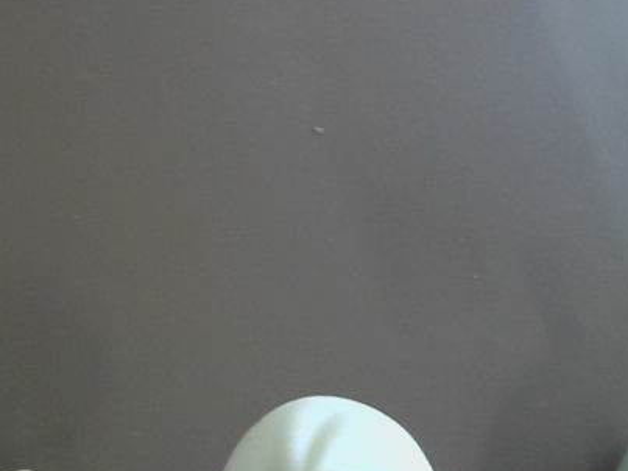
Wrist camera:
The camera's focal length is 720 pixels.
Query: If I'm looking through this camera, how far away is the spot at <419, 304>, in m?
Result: 0.314 meters.
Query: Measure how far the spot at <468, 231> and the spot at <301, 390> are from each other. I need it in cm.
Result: 10.4 centimeters.
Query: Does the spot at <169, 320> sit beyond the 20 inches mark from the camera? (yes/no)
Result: No.
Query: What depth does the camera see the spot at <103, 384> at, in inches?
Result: 10.7 inches.
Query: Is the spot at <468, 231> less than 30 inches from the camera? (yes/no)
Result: Yes.
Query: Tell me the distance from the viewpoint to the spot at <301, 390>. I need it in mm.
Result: 292 millimeters.
